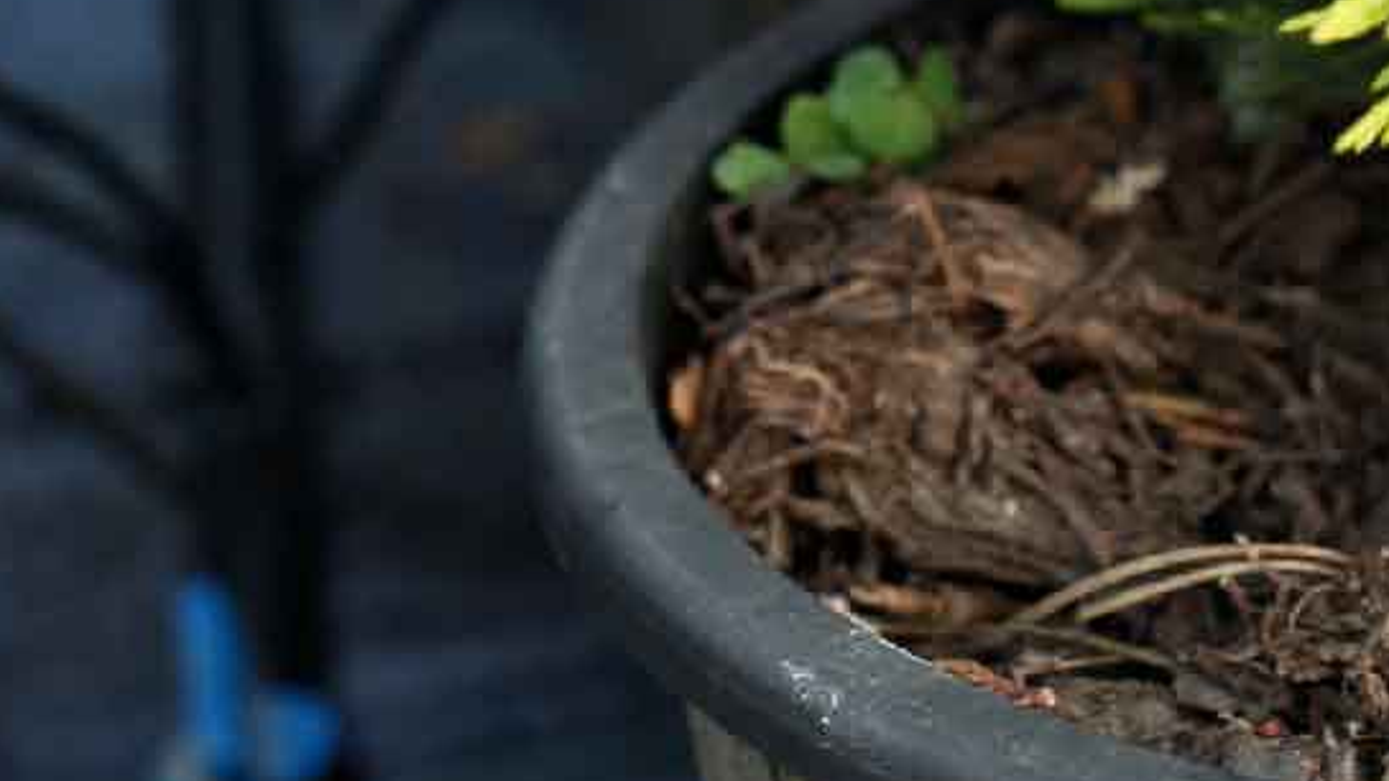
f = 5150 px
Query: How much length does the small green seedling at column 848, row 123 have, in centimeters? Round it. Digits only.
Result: 3
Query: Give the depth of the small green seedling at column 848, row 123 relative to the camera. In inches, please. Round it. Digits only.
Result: 26
